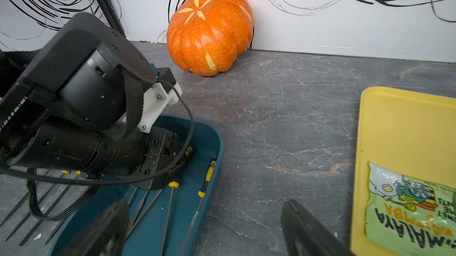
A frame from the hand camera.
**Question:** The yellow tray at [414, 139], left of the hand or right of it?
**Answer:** right

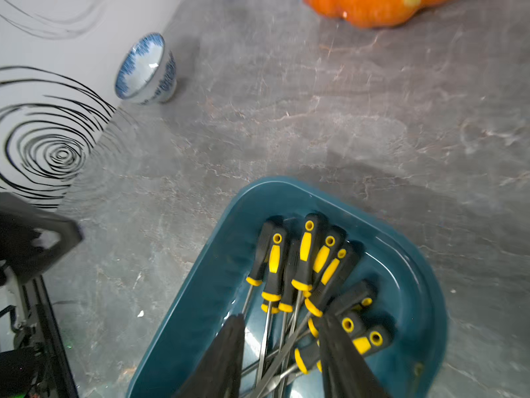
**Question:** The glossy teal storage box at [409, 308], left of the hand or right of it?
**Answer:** right

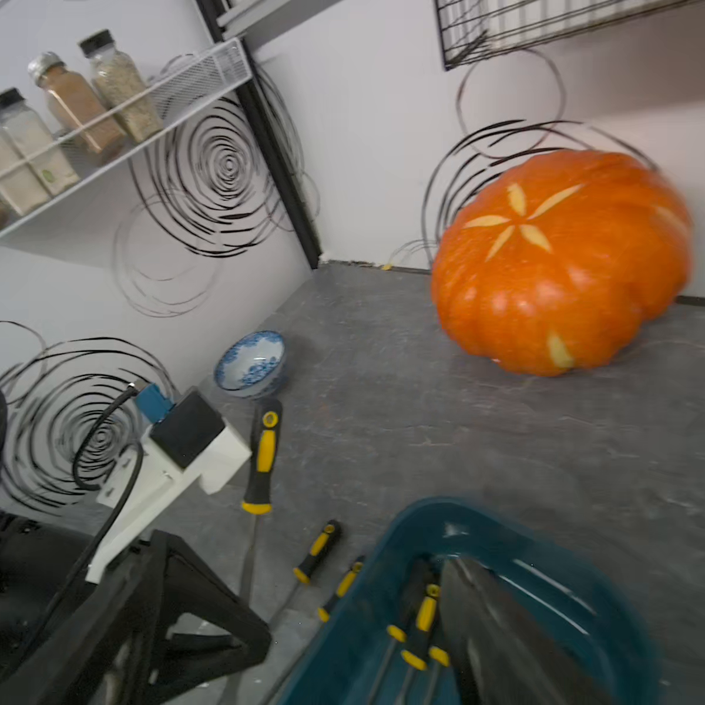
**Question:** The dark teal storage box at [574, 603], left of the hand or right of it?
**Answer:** right

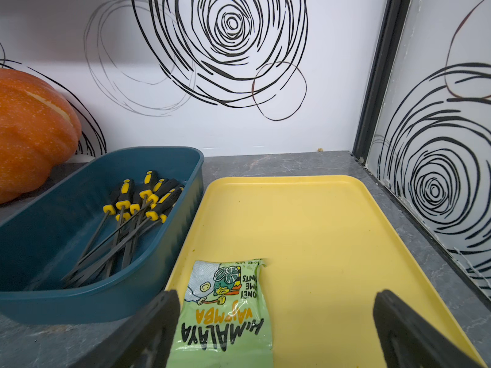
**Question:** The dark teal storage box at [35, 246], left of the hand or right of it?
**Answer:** left

